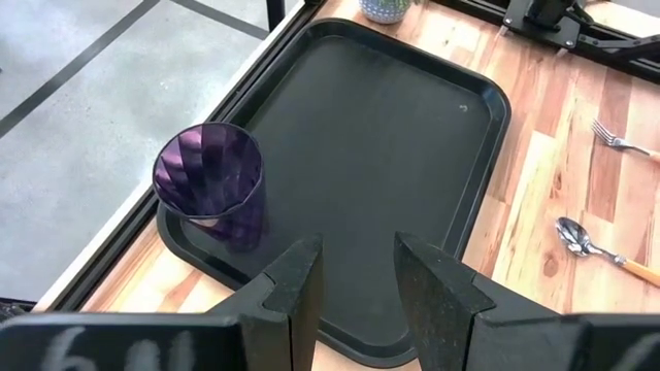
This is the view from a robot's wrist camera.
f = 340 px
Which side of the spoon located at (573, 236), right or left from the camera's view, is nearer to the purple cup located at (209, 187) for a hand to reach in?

left

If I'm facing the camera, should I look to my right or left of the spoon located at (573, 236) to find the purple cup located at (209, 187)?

right

